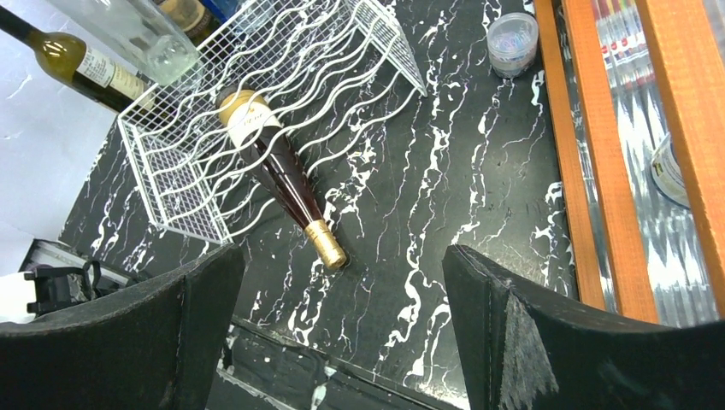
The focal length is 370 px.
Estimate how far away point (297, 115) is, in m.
0.602
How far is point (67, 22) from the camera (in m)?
0.716
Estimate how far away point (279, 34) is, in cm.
67.6
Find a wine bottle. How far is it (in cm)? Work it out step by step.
Pixel: (76, 64)
Edges: (55, 79), (78, 38)
Size in pixels = √((78 − 55)² + (79 − 38)²) = 47 px
True size ≈ 7.1 cm
Depth = focal length × true size / size in pixels = 370 × 7.1 / 47 = 55.9 cm
